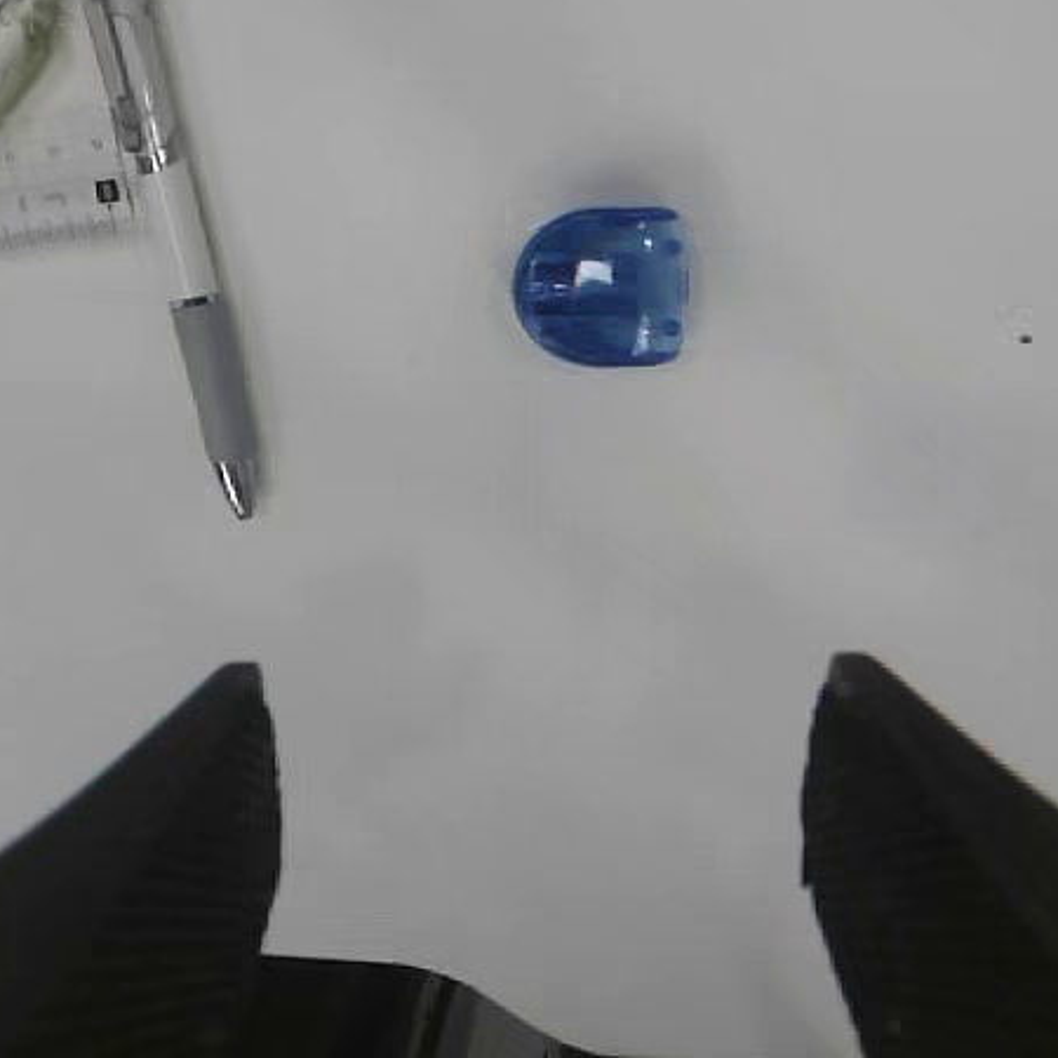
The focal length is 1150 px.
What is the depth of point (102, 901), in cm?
7.5
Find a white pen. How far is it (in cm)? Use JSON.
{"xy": [116, 5], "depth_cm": 26.0}
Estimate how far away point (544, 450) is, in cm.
28.8
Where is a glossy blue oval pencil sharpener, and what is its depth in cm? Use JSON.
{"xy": [603, 276], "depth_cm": 26.0}
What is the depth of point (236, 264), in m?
0.281
